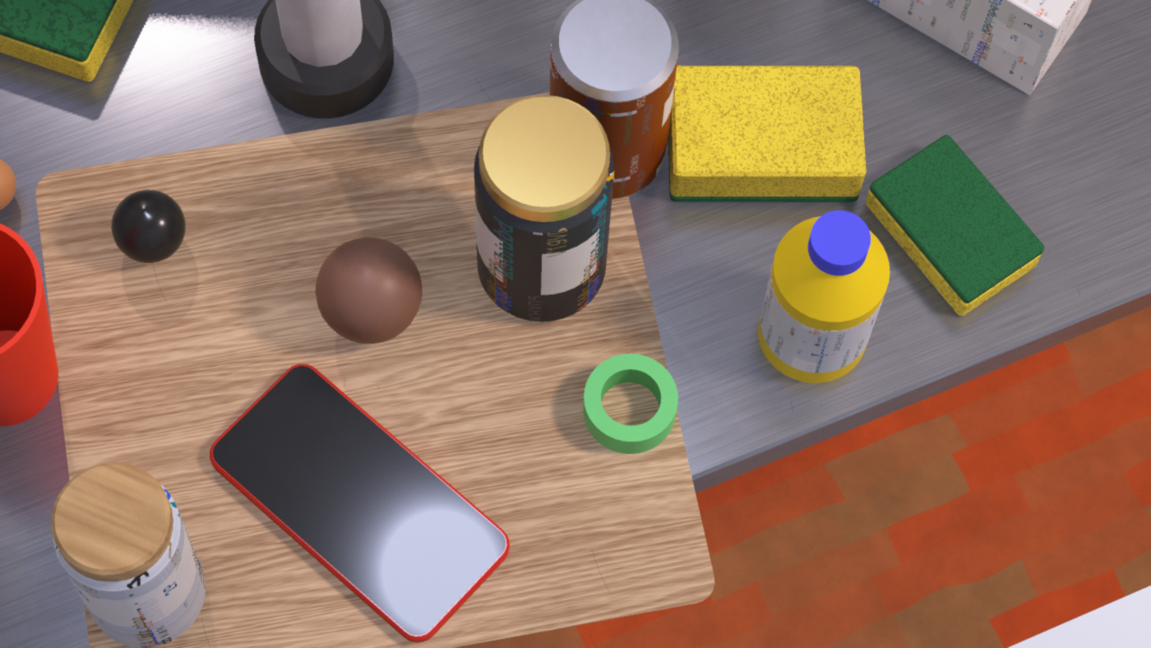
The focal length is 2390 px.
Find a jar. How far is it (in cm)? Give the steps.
Position in the image: (543, 207)
Endpoints: (475, 208), (610, 208)
Apparent size = 610 - 475 = 135 px
True size ≈ 6.8 cm
Distance = focal length * true size / apparent size = 2390 * 6.8 / 135 = 120.4 cm
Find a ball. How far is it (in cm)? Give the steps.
Position in the image: (148, 226)
Endpoints: (111, 226), (185, 226)
Apparent size = 185 - 111 = 74 px
True size ≈ 3.9 cm
Distance = focal length * true size / apparent size = 2390 * 3.9 / 74 = 126.0 cm
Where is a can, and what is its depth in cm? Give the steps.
Position in the image: (620, 80)
Endpoints: (564, 97), (671, 101)
Apparent size = sqrt((671 - 564)^2 + (101 - 97)^2) = 107 px
True size ≈ 5.8 cm
Distance = focal length * true size / apparent size = 2390 * 5.8 / 107 = 129.6 cm
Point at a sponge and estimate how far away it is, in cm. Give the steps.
Position in the image: (954, 224)
Endpoints: (902, 162), (1006, 286)
Apparent size = sqrt((1006 - 902)^2 + (286 - 162)^2) = 162 px
True size ≈ 8.9 cm
Distance = focal length * true size / apparent size = 2390 * 8.9 / 162 = 131.3 cm
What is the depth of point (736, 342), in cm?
129.6
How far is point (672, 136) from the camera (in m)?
1.31
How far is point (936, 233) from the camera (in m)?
1.30
